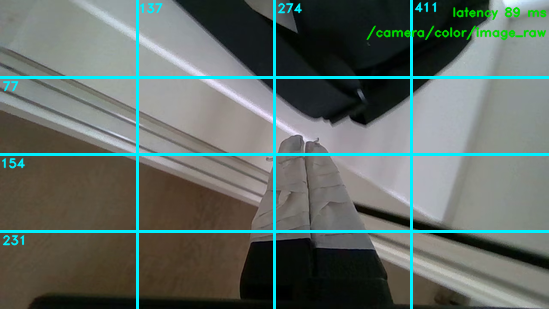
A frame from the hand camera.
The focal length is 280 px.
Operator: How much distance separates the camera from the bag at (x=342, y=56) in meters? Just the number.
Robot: 0.271
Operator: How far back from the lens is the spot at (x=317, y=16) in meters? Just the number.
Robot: 0.258
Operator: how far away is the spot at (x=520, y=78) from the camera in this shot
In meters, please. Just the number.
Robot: 0.539
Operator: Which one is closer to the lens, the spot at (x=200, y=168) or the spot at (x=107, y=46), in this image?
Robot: spot at (x=107, y=46)
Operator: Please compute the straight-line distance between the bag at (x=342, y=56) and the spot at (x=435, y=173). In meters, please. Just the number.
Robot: 0.332
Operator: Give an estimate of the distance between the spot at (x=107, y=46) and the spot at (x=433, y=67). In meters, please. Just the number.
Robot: 0.603
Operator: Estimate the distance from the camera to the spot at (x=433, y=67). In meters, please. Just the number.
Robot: 0.339
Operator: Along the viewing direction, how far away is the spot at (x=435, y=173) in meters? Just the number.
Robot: 0.488
